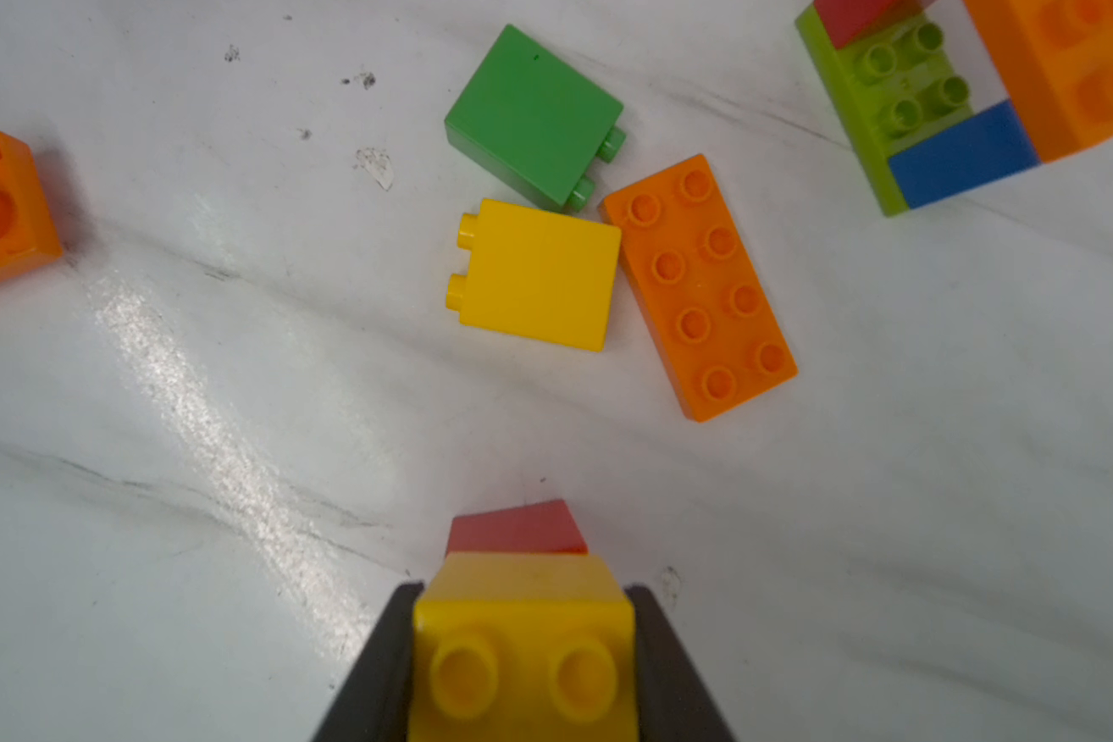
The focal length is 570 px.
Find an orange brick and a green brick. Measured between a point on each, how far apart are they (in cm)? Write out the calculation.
Orange brick: pixel (722, 346), depth ≈ 15.4 cm
Green brick: pixel (531, 121), depth ≈ 15.1 cm
Offset in the image plane ≈ 7.6 cm
Depth offset = 15.4 - 15.1 = 0.3 cm
Total distance = √(offset in the image plane² + depth offset²) = √(7.6² + 0.3²) = 7.6 cm
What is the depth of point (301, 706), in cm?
15.0
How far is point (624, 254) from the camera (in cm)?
15.7
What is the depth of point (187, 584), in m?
0.151
